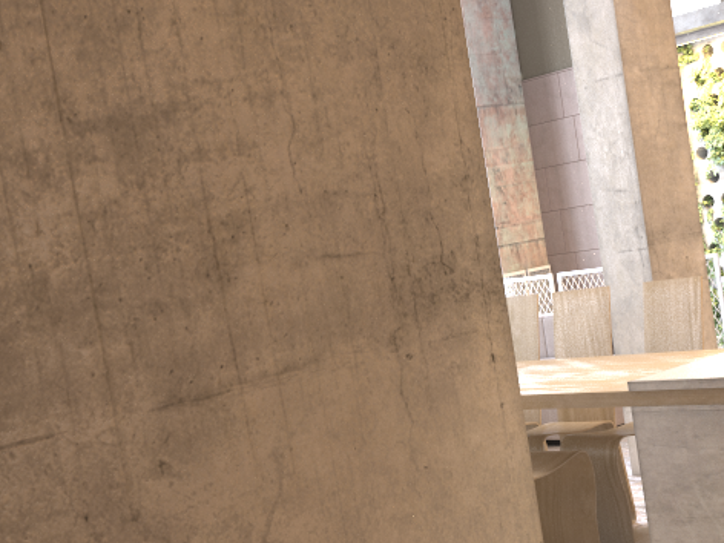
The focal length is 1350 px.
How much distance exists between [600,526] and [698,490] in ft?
3.93

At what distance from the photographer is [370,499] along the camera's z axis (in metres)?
3.17

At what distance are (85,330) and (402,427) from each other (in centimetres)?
90

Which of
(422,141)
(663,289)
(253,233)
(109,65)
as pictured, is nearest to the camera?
(109,65)

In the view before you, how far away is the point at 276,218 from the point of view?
307 centimetres

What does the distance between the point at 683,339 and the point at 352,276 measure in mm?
3495

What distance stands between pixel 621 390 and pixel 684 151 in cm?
309

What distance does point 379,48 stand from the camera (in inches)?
131

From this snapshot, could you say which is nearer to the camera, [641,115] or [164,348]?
[164,348]

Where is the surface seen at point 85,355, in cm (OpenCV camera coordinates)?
(-56, 17, 271)

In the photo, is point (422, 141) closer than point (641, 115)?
Yes

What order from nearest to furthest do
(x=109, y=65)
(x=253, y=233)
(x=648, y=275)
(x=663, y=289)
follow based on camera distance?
(x=109, y=65) → (x=253, y=233) → (x=663, y=289) → (x=648, y=275)

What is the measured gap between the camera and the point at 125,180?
281 centimetres

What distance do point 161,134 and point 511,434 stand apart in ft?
4.12

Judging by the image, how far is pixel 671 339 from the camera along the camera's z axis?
639 centimetres

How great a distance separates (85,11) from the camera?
110 inches

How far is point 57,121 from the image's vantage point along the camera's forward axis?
2724 millimetres

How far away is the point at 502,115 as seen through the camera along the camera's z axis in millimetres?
15564

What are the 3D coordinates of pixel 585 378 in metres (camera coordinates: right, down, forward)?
(0.94, 0.45, 5.69)

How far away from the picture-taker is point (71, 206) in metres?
2.72

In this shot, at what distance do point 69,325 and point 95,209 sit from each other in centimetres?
25

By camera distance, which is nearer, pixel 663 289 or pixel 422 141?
pixel 422 141

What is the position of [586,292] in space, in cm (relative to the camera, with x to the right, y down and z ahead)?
(112, 11, 679)
